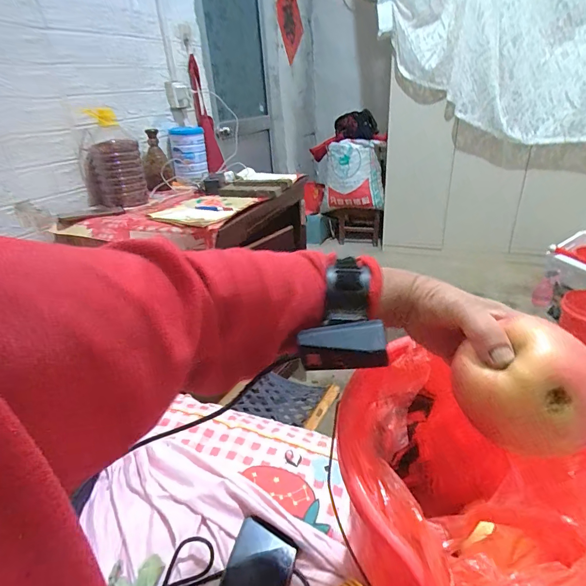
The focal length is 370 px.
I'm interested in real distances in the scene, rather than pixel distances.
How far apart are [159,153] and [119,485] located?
108.2 cm

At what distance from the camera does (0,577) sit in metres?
0.145

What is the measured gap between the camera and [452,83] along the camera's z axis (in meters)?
2.100

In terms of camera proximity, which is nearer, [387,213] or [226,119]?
[226,119]

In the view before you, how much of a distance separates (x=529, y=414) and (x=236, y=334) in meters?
0.209

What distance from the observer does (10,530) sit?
145mm

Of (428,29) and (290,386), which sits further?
(428,29)

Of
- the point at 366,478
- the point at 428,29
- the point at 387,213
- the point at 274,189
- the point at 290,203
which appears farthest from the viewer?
the point at 387,213

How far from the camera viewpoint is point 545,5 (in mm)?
1937

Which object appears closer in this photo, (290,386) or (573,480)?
(573,480)

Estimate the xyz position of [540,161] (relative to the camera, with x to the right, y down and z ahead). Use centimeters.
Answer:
(148.2, -78.7, 224.5)

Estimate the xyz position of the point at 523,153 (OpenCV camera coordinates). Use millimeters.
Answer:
(1322, -801, 2151)

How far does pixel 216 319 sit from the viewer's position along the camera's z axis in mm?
273

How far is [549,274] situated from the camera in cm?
189.8

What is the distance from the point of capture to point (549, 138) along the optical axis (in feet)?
6.679

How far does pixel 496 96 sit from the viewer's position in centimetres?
206.2

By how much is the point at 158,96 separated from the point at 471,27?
1.762 m

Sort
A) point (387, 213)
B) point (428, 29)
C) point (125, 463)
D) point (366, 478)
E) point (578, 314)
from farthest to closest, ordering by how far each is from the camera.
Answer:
point (387, 213) → point (428, 29) → point (578, 314) → point (125, 463) → point (366, 478)

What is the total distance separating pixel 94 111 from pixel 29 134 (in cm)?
19.5

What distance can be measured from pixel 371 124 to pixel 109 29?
63.10 inches

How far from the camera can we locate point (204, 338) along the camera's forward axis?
279 millimetres

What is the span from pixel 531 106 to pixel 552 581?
96.96 inches

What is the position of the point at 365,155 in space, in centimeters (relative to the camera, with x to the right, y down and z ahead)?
(46.0, -87.7, 238.8)
